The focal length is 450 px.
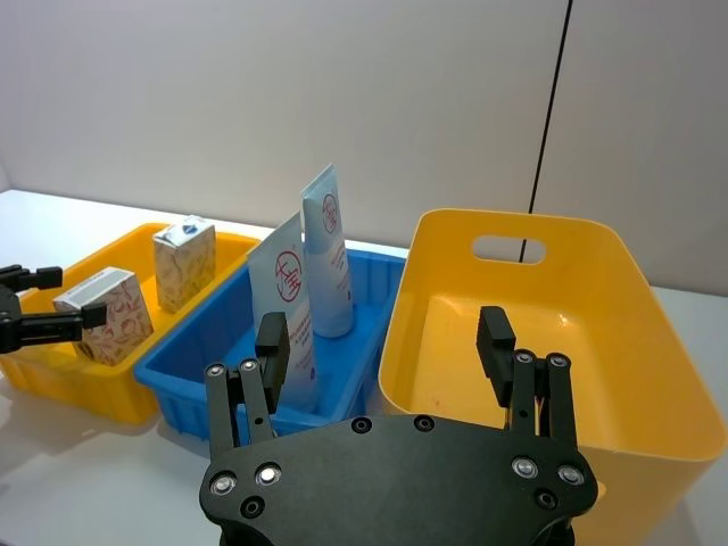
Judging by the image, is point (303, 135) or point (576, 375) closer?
point (576, 375)

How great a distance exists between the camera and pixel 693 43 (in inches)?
18.11

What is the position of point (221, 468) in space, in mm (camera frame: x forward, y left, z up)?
(115, 37, -51)

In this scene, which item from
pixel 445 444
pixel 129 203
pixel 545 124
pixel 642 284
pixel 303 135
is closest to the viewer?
pixel 445 444

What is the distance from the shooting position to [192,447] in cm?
36.5

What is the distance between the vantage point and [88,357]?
0.389 m

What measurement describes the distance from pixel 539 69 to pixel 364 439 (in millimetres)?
517

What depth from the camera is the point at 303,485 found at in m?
0.109

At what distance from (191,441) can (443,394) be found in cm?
21.8

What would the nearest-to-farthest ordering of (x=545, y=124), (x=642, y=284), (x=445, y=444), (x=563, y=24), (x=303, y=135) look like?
(x=445, y=444)
(x=642, y=284)
(x=563, y=24)
(x=545, y=124)
(x=303, y=135)

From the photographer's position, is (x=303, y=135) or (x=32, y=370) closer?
(x=32, y=370)

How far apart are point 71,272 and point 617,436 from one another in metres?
0.520

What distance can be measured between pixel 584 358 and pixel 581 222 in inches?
4.92

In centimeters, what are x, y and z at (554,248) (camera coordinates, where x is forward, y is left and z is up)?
(43.4, -18.3, 2.1)

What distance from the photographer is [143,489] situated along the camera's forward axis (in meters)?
0.334

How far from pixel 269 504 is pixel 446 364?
13.28 inches

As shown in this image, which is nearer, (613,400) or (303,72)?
(613,400)

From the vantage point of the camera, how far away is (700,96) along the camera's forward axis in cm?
47.9

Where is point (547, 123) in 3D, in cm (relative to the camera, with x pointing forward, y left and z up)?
(53.5, -21.8, 17.7)

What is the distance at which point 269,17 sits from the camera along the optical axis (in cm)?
56.0

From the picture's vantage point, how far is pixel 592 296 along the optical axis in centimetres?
42.4

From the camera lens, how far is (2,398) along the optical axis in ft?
1.328

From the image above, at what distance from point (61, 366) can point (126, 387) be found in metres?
0.053
